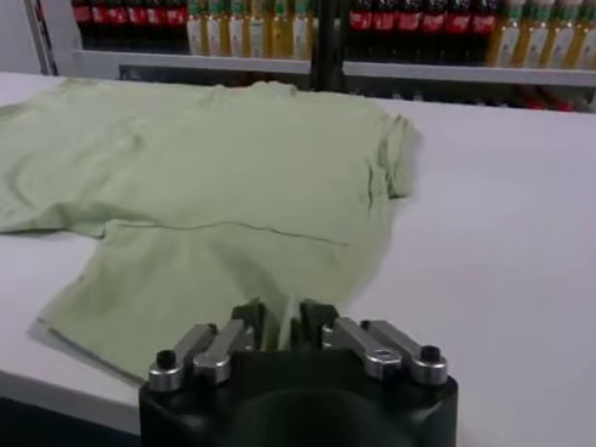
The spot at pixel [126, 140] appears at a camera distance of 16.7 in.
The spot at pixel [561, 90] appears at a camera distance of 56.6 in.
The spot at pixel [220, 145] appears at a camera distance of 17.1 in.
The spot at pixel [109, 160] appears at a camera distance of 15.0 in.
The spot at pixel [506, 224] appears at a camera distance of 13.8 in.
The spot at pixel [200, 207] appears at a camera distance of 13.0 in.
